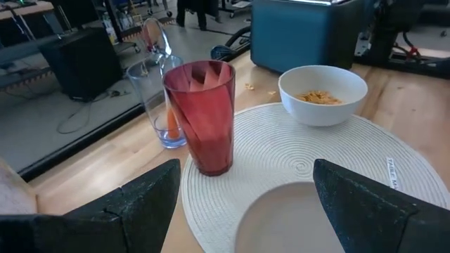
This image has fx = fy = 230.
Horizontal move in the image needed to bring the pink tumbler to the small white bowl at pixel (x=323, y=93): right.
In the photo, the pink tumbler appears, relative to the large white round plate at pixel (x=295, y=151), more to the left.
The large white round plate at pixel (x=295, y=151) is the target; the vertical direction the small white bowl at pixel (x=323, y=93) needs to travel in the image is down.
